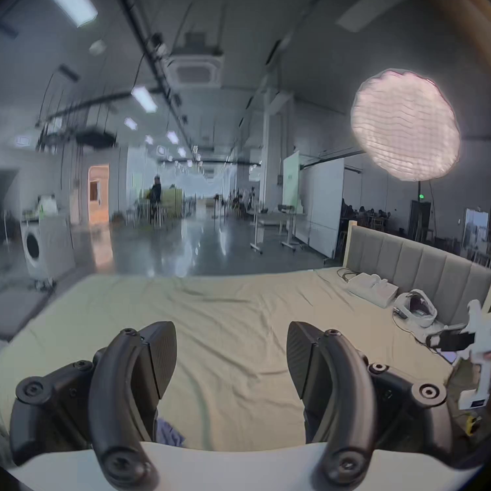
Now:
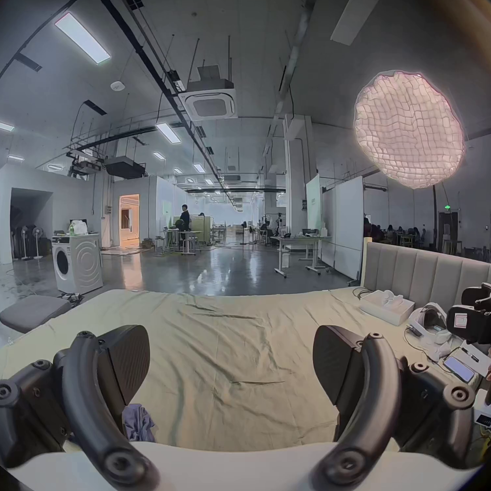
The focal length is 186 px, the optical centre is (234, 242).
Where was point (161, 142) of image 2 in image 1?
[136, 109]
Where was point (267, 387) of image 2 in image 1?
[282, 376]
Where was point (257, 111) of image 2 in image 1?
[239, 83]
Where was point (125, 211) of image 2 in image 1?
[94, 184]
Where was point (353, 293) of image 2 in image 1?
[338, 274]
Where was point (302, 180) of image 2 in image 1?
[278, 155]
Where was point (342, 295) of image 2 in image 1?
[328, 275]
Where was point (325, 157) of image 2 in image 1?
[303, 135]
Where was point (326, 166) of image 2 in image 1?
[303, 144]
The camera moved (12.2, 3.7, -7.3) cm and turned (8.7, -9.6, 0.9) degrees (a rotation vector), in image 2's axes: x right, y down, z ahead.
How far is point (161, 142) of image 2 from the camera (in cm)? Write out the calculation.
In image 1: (136, 109)
Lens distortion: too large to triangulate
Depth ~ 626.4 cm
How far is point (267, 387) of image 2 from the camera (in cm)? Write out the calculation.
In image 1: (282, 376)
Lens distortion: too large to triangulate
Depth ~ 42.4 cm
